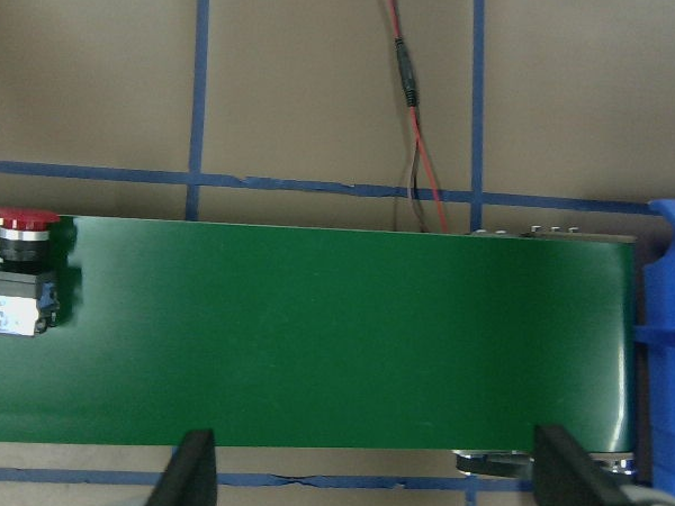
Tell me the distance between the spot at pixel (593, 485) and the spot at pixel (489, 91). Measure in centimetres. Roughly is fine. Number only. 39
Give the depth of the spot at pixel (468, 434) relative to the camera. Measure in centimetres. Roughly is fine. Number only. 36
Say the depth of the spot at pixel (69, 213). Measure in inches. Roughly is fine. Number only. 16
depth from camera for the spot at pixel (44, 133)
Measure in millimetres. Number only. 415
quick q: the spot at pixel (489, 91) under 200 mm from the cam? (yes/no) no
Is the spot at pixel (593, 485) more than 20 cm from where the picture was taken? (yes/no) no
